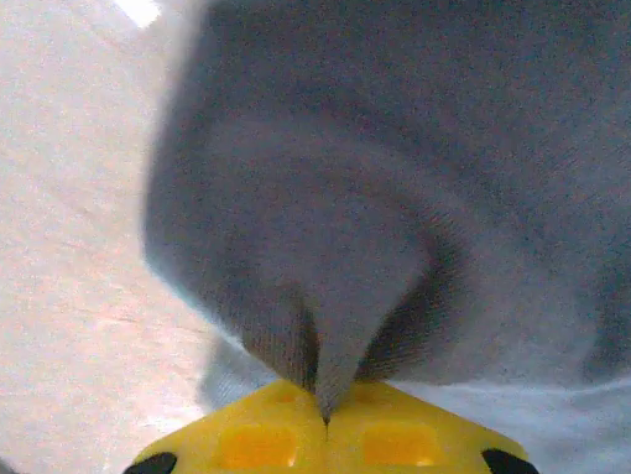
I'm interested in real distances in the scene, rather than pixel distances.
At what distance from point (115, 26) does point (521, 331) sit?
9.1 cm

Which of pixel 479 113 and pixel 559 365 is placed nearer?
pixel 479 113

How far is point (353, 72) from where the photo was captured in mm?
73

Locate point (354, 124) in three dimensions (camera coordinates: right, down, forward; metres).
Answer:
(0.006, -0.018, 0.076)

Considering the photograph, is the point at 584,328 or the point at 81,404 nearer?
the point at 584,328

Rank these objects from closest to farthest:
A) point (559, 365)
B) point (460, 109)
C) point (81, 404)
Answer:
point (460, 109), point (559, 365), point (81, 404)

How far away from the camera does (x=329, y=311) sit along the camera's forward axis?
0.085m

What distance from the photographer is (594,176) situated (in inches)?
3.15

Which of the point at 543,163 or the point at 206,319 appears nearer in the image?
the point at 543,163

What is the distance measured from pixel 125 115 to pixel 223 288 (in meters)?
0.036

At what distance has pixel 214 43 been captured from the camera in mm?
74

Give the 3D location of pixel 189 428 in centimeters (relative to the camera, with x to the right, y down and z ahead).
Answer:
(-1.8, 2.7, 7.1)

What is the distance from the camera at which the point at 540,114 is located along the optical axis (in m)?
0.075

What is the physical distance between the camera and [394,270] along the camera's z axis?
85mm

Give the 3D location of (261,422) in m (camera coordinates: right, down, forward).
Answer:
(-0.008, 0.027, 0.072)

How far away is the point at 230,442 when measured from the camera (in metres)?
0.070

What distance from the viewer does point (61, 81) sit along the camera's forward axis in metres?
0.081

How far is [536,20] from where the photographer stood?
0.068 metres

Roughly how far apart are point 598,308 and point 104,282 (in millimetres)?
103

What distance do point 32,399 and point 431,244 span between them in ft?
0.402

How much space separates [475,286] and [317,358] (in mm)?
32

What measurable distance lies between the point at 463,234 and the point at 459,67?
0.028m

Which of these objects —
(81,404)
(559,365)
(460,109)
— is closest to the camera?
(460,109)
